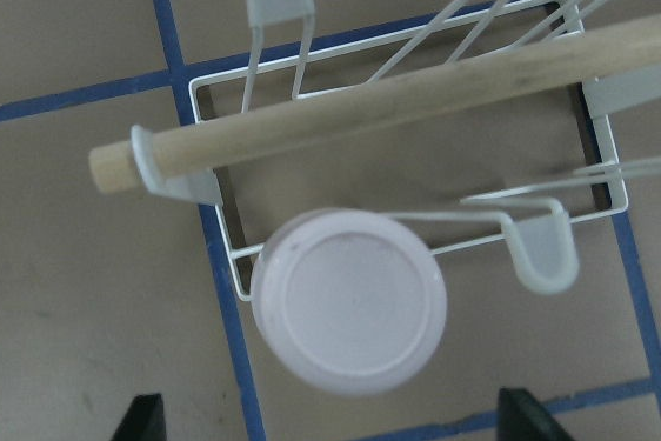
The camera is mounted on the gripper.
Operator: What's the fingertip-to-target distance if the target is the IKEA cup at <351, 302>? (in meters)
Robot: 0.030
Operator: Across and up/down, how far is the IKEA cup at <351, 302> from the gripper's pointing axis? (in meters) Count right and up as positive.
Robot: [0.008, 0.027]
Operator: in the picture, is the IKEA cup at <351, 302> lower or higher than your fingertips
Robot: higher
